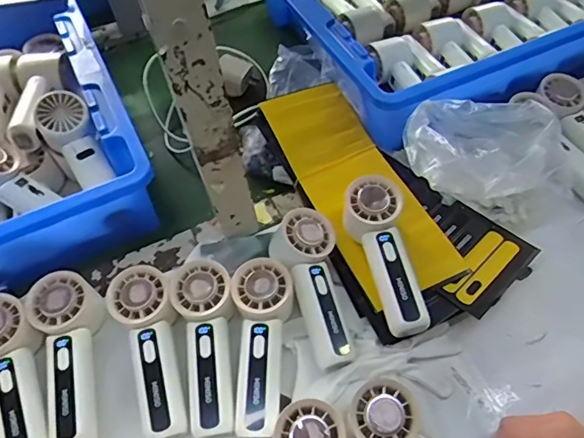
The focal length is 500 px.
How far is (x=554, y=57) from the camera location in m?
0.687

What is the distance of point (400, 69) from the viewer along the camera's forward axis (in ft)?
2.260

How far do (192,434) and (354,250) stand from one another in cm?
23.0

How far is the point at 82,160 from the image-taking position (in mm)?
564

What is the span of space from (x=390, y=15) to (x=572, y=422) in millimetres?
645

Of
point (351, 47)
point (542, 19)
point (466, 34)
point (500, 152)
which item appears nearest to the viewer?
point (500, 152)

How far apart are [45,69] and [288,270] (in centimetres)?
42.6

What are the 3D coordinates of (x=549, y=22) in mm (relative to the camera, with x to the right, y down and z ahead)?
(447, -341, 837)

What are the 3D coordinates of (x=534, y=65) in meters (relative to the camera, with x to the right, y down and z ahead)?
(0.336, -0.213, 0.671)

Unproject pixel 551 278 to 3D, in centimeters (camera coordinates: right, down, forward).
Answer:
(29.2, 6.7, 54.2)

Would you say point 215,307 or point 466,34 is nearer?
point 215,307

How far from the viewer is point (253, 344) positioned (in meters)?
0.459

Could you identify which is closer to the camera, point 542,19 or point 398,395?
point 398,395

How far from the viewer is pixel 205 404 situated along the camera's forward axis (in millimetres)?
440

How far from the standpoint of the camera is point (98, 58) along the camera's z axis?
630 mm

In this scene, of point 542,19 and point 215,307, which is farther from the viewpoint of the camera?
point 542,19

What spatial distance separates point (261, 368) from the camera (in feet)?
1.482

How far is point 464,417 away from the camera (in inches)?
18.00

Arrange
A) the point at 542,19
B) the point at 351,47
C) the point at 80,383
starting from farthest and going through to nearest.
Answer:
the point at 542,19
the point at 351,47
the point at 80,383

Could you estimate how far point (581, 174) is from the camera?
1.986 feet

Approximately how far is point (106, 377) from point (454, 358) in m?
0.338

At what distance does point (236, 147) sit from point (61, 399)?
0.270 meters

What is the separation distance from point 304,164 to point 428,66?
0.265 metres
